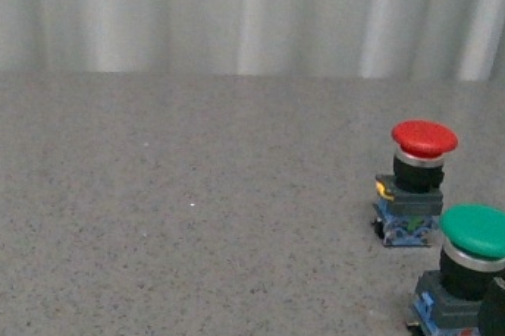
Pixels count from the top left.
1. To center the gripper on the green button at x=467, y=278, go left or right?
Right.
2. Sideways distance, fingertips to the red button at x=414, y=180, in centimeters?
14.0 centimeters to the right.
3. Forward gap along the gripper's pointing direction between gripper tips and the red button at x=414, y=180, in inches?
Roughly 9.2 inches.
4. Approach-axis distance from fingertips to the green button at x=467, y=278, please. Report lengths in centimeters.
Roughly 13.5 centimeters.
